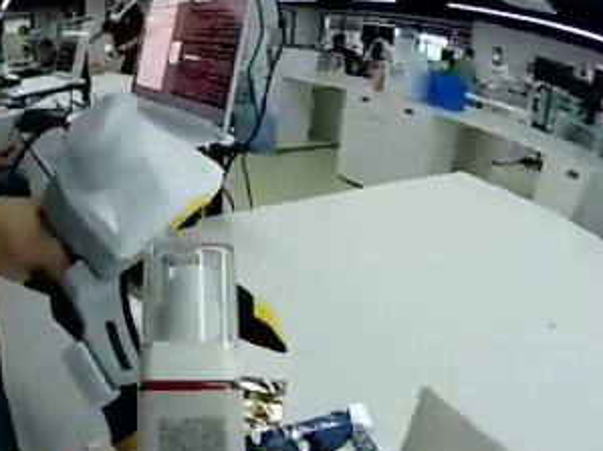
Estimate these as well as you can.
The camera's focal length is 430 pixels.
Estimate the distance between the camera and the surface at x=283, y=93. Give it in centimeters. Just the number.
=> 352.8
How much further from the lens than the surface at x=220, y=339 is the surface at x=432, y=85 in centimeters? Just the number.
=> 257.8
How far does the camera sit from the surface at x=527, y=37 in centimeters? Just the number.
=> 445.4
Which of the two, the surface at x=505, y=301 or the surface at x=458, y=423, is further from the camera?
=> surface at x=505, y=301
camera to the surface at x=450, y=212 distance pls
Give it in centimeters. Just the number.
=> 81.9
